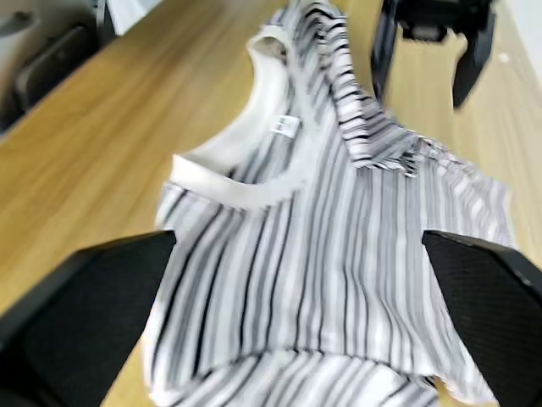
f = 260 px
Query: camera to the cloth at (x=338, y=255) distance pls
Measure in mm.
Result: 203 mm
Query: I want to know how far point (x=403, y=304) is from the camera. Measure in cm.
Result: 21.9 cm
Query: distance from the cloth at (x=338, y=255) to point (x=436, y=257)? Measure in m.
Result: 0.116 m
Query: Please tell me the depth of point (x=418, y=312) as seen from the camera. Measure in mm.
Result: 225 mm
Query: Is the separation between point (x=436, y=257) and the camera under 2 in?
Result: no
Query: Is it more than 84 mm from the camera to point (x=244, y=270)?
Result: yes
